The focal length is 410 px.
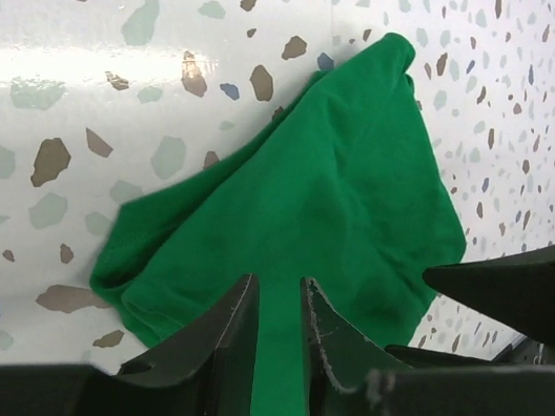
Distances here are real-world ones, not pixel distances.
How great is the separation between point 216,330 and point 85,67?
13.2 cm

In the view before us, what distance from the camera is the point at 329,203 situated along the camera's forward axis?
0.754 ft

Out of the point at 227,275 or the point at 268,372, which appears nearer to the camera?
the point at 227,275

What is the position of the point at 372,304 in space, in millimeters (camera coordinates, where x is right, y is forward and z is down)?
(63, 267, 64)

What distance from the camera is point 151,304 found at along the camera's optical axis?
0.593ft

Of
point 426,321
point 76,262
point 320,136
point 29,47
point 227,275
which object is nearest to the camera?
point 29,47

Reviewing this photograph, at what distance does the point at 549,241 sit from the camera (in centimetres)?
53.6

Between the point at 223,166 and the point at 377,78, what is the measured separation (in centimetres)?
10.5

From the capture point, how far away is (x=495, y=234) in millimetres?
428

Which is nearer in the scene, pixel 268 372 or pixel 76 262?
pixel 76 262

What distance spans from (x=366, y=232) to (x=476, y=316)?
0.256 metres

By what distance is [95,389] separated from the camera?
0.035 m

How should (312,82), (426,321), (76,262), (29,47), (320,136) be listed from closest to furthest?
1. (29,47)
2. (76,262)
3. (320,136)
4. (312,82)
5. (426,321)

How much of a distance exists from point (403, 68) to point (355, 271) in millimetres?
130

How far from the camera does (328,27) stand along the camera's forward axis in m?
0.246

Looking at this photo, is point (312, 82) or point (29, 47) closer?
point (29, 47)

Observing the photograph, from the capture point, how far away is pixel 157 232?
196mm

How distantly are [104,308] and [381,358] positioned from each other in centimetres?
15.2

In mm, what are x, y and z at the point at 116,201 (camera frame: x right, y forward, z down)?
(-72, 187, -3)

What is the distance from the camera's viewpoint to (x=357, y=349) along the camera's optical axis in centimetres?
8.1

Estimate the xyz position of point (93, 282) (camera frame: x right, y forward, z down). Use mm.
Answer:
(-80, 182, 32)

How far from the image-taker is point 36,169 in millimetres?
166

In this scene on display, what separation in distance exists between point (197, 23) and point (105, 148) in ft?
0.240
